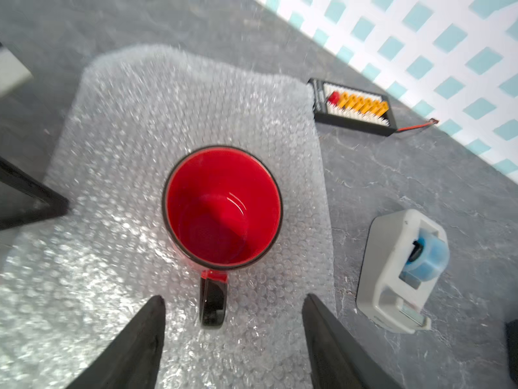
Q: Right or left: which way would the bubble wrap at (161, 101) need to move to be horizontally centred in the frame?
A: right
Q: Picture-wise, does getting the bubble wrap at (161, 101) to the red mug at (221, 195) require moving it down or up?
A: down
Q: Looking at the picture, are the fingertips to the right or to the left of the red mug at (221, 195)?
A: right
